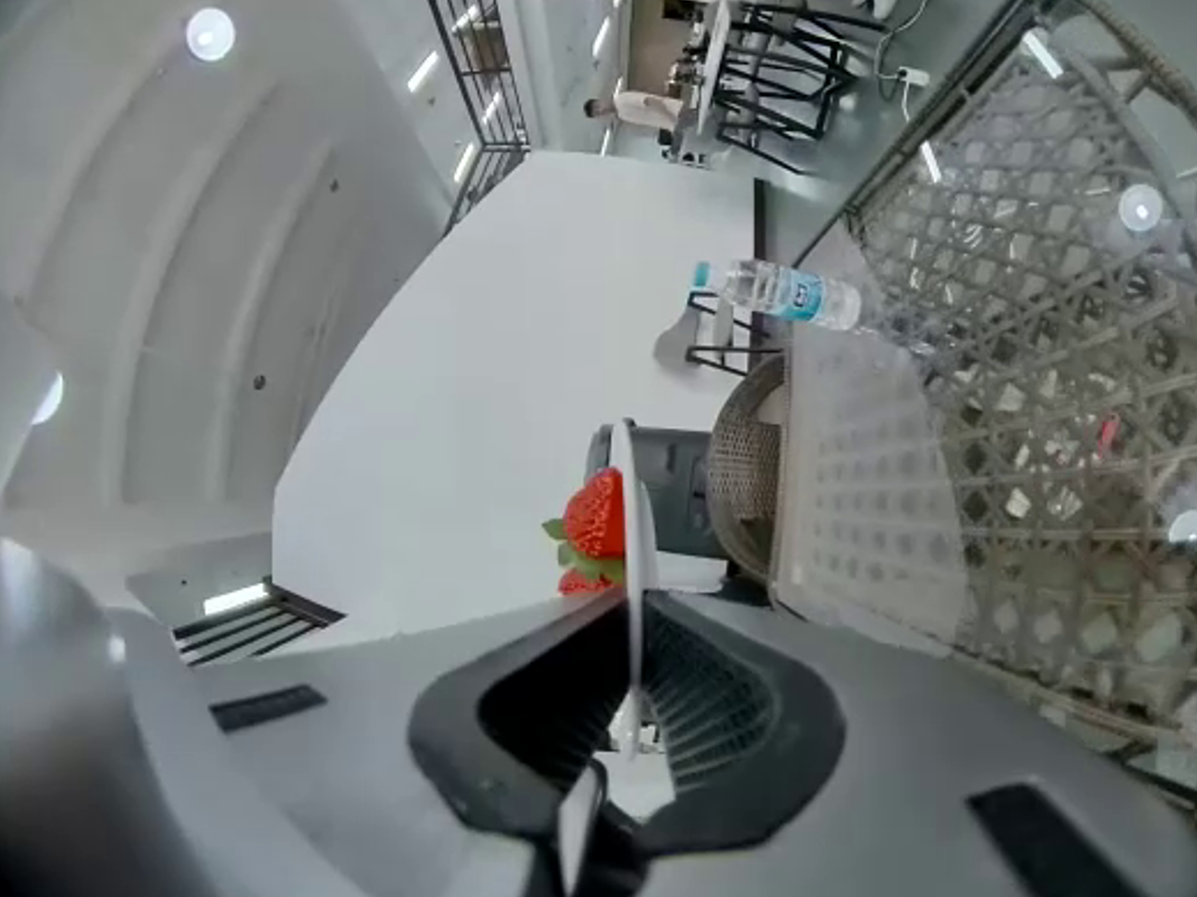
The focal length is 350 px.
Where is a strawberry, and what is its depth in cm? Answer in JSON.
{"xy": [591, 515], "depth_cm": 12.7}
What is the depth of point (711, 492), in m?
0.913
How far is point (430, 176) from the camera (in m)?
4.852
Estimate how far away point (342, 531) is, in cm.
192.1
